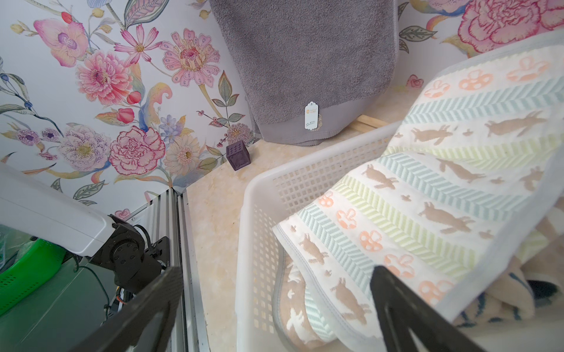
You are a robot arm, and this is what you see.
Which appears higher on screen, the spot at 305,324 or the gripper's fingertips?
the gripper's fingertips
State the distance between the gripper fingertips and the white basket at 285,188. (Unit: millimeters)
269 mm
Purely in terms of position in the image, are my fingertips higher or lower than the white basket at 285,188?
lower
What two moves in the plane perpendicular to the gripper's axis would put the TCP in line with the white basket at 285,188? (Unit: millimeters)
15 mm to the right; 105 mm down
